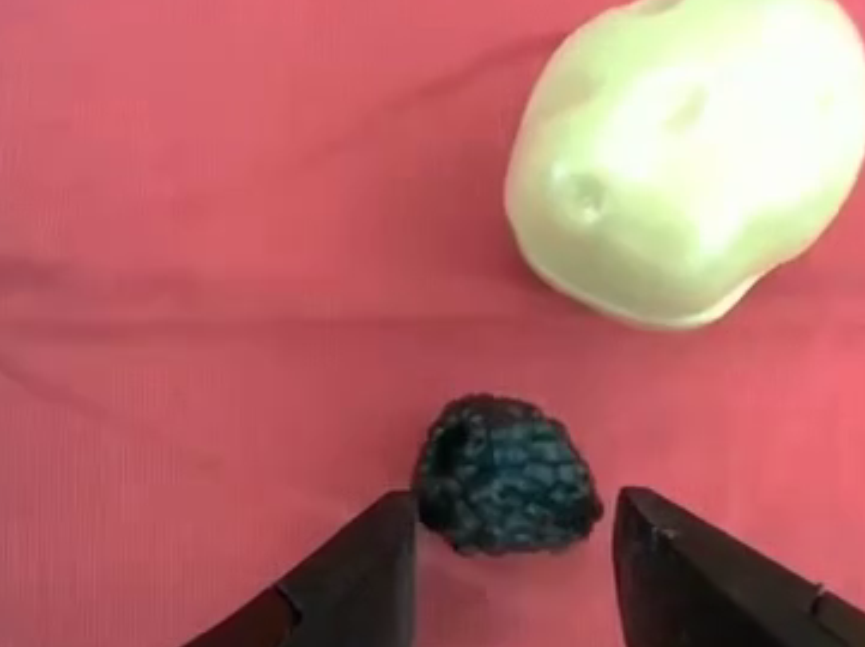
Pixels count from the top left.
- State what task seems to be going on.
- The gripper seems to be about to pick up, or to have just released, the dark bumpy object.
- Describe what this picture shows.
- Two dark gripper fingers are on either side of a dark, bumpy object resembling a blackberry on a red surface, with a pale, shiny, potato-like object nearby.
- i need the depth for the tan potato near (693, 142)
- 3.8 inches
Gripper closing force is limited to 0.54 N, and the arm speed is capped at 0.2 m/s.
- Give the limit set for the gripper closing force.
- 0.54 N
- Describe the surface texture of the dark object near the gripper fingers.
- It is covered in small, rounded bumps packed closely together.
